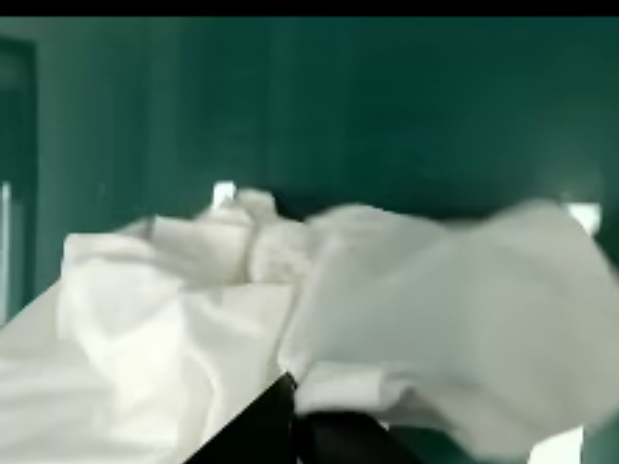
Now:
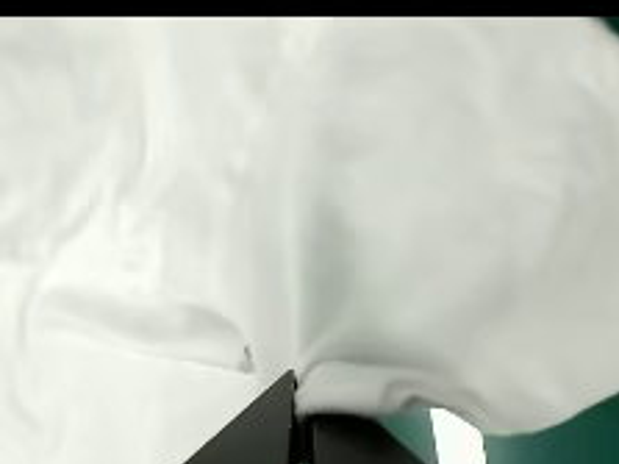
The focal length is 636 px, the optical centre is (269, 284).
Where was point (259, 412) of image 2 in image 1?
on the gripper
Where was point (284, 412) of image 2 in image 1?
on the gripper
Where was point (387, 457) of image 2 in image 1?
on the gripper
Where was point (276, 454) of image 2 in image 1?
on the gripper
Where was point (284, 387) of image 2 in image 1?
on the gripper
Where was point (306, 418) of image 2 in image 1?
on the gripper
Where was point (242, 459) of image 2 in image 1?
on the gripper
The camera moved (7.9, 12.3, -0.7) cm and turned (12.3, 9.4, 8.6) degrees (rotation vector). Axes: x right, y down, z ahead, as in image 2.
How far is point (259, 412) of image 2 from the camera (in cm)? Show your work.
Match in image 1: it moves with the camera, so can't triangulate
Estimated depth: about 13.6 cm
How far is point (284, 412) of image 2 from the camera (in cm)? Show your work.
Match in image 1: it moves with the camera, so can't triangulate
Estimated depth: about 13.6 cm
